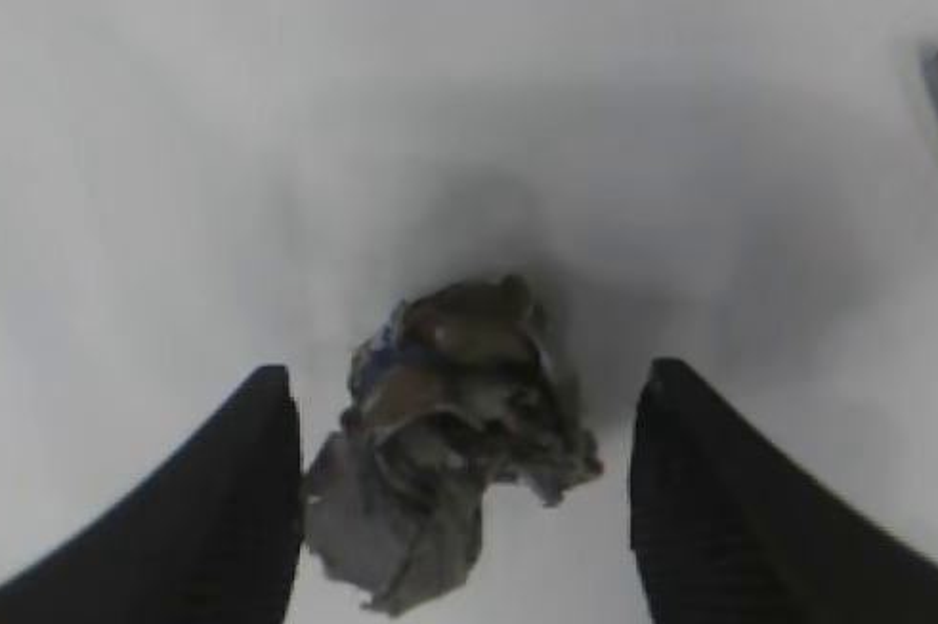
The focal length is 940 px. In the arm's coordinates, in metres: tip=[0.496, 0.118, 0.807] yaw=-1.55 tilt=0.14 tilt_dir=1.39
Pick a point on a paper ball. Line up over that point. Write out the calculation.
Paper ball: at (449, 460)
Going straight down, the gripper lands at: (461, 389)
Offset right in the picture ≈ 0.000 m
Offset up in the picture ≈ -0.002 m
Picture right, in the arm's axes = (cos(yaw), sin(yaw)) = (cos(-1.55), sin(-1.55)) = (0.021, -1.000)
Picture up, in the arm's axes = (-sin(yaw), cos(yaw)) = (1.000, 0.021)
Move = offset right * picture right + offset up * picture up = 0.000 * (0.021, -1.000) + (-0.002) * (1.000, 0.021) = (-0.002, 0.000) m
Target = tip + move = (0.496, 0.118) + (-0.002, 0.000) = (0.494, 0.118) m
Length of the move = sqrt((-0.002)^2 + 0.000^2) = 0.002 m
Lined up before moving (within 0.02 m)? 0.002 < 0.02, so yes
